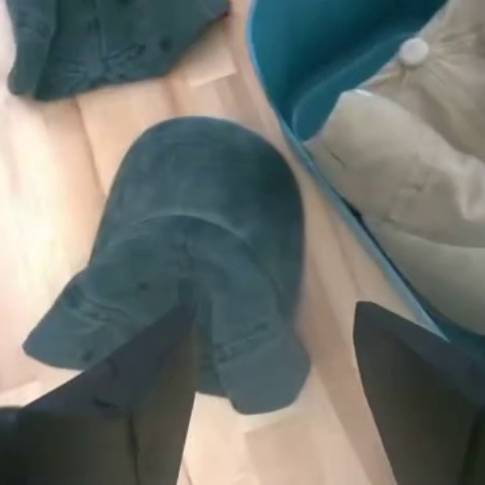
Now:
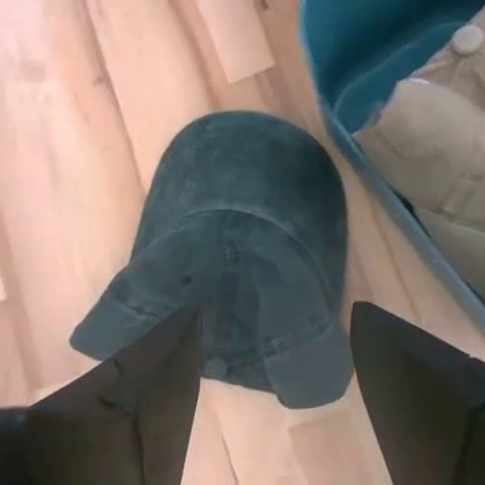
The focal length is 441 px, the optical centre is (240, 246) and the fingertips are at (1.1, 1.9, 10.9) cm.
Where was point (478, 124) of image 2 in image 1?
[418, 136]
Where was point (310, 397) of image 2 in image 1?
[262, 403]
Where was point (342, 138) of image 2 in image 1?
[295, 147]
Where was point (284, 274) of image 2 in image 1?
[237, 281]
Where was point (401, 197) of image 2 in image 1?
[350, 206]
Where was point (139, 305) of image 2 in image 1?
[94, 312]
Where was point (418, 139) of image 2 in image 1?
[361, 150]
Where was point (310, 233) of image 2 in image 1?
[263, 239]
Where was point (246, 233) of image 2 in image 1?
[200, 239]
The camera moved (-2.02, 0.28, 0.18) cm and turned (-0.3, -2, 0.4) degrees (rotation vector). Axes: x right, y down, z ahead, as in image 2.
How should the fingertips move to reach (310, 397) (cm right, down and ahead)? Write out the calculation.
Same point in image 1: (262, 403)
Lens distortion: small
Corrected for the turn = (262, 403) rotated by (0.3, 2, -0.4) degrees = (278, 401)
Parallax in x = 278 - 310 = -32 px
Pixels from centre = 278 - 240 = 38 px
Depth = (focal length · move right - pixels from centre · move ahead) / parallax = (441 · (-2.02) - 38 · 0.18) / (-32) = (-890.82 - 6.84) / (-32) = -897.66 / (-32) = 28.1 cm
Right of the camera = (x - centre x) · depth / focal length = (310 - 240) · 28.1 / 441 = 4.5 cm
Down from the camera = (y - centre y) · depth / focal length = (397 - 246) · 28.1 / 441 = 9.6 cm
From the fingertips = (right, down, depth) - fingertips = (4.5, 9.6, 28.1) - (1.1, 1.9, 10.9) = (3.4, 7.7, 17.2) cm
Between the fingers? no
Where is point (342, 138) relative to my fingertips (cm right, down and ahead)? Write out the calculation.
Same point in image 1: (295, 147)
Lens distortion: small
Corrected for the turn = (295, 147) rotated by (0.3, 2, -0.4) degrees = (310, 144)
Parallax in x = 310 - 342 = -32 px
Pixels from centre = 310 - 240 = 70 px
Depth = (focal length · move right - pixels from centre · move ahead) / parallax = (441 · (-2.02) - 70 · 0.18) / (-32) = (-890.82 - 12.6) / (-32) = -903.42 / (-32) = 28.2 cm
Right of the camera = (x - centre x) · depth / focal length = (342 - 240) · 28.2 / 441 = 6.5 cm
Down from the camera = (y - centre y) · depth / focal length = (138 - 246) · 28.2 / 441 = -6.9 cm
From the fingertips = (right, down, depth) - fingertips = (6.5, -6.9, 28.2) - (1.1, 1.9, 10.9) = (5.4, -8.8, 17.3) cm
Between the fingers? no
